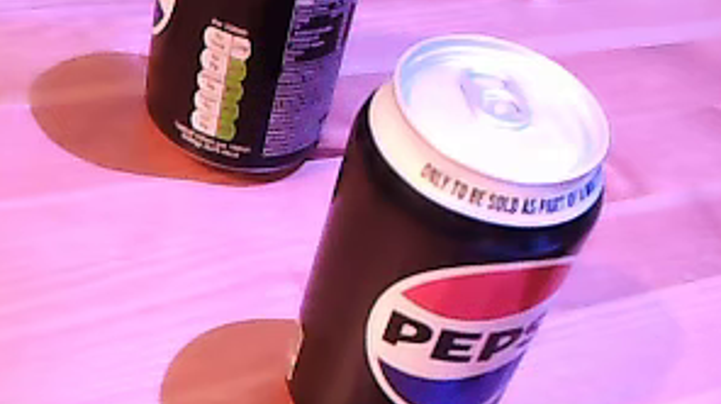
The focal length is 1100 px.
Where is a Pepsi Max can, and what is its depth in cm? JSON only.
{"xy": [471, 174], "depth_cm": 24.8}
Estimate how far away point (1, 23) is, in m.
0.41
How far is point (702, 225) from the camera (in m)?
0.45
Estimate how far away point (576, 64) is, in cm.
50.3
